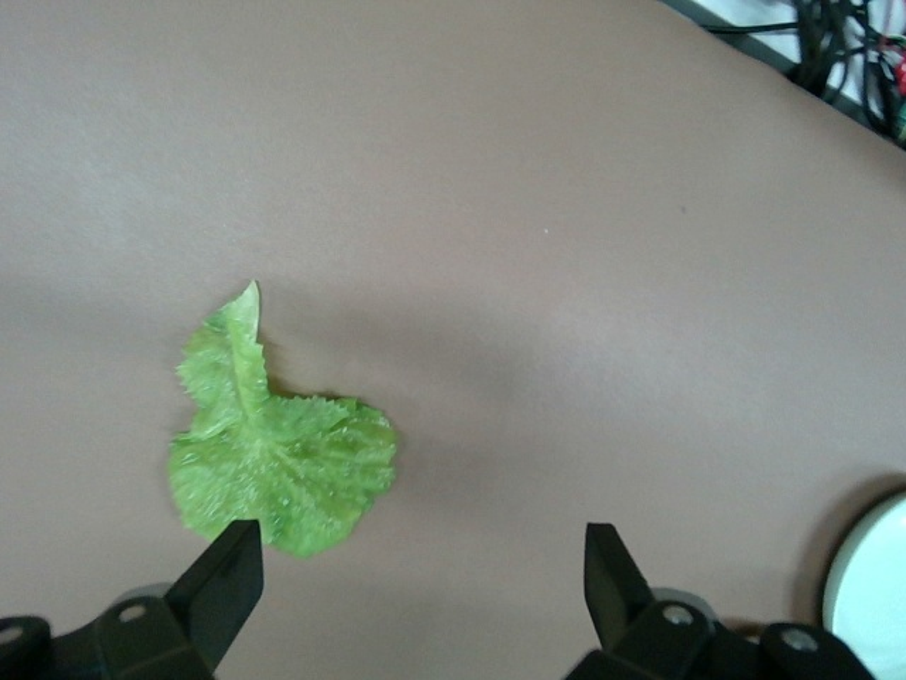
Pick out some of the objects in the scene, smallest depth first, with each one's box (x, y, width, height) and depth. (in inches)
- green lettuce leaf: [168, 282, 228, 275]; 13.3 in
- white round plate: [822, 493, 84, 187]; 18.8 in

